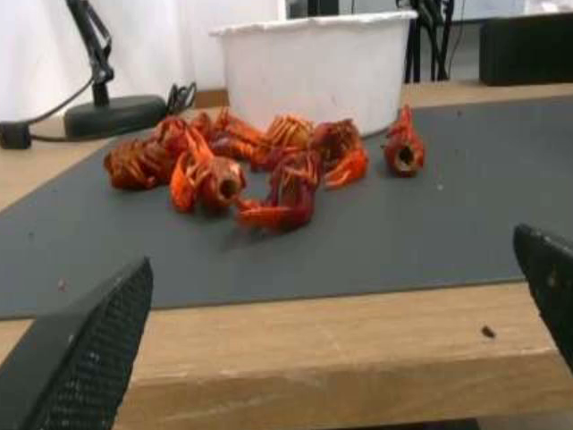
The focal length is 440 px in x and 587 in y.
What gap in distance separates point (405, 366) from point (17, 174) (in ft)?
1.463

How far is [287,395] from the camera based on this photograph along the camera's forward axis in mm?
162

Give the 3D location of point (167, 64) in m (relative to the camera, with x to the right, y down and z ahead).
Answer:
(-0.213, -0.201, 0.788)

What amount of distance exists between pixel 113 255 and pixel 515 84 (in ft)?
2.104

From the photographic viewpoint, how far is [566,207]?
10.13 inches

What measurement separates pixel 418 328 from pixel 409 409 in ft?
0.080

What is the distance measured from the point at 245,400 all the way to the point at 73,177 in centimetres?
32.5

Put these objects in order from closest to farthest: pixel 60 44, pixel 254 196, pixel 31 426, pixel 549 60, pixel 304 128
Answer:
1. pixel 31 426
2. pixel 254 196
3. pixel 304 128
4. pixel 549 60
5. pixel 60 44

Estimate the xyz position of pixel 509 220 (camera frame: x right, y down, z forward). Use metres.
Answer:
(0.128, 0.002, 0.249)

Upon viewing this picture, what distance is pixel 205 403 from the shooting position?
0.164 m

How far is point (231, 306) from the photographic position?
0.200 metres

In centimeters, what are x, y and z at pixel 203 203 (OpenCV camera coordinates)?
(-5.6, -0.6, 29.6)

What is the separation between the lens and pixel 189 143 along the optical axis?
34.5 cm

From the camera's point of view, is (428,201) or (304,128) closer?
(428,201)

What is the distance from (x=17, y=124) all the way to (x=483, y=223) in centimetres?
56.4

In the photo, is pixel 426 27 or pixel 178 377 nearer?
pixel 178 377

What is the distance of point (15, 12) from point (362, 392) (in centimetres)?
84.3

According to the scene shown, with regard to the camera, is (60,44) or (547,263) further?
(60,44)

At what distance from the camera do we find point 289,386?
0.528ft

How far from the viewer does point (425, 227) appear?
0.250 m

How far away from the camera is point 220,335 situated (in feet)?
0.597

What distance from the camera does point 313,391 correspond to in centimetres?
16.1

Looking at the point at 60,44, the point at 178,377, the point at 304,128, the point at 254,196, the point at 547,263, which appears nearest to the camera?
the point at 547,263
